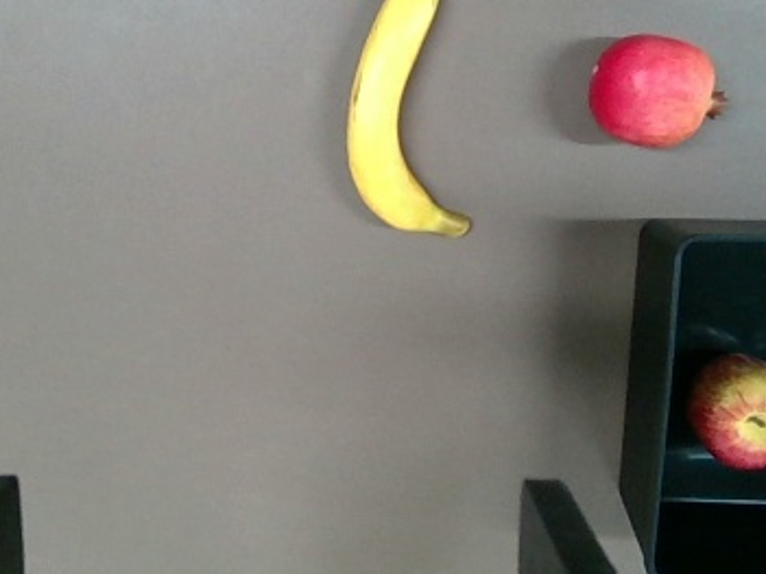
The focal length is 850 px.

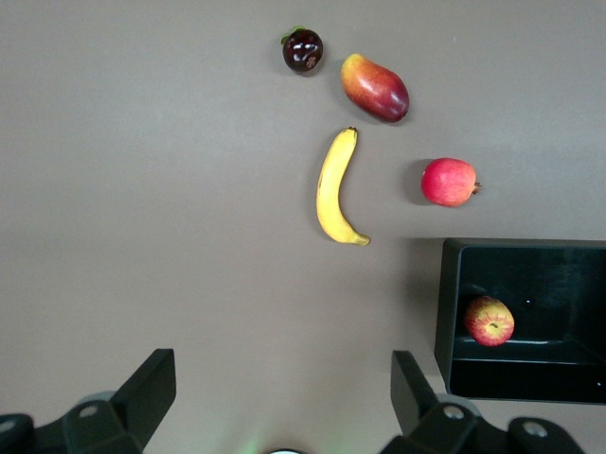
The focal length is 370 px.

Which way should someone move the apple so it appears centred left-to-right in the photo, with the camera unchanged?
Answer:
Left.
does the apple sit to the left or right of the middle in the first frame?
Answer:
Right.
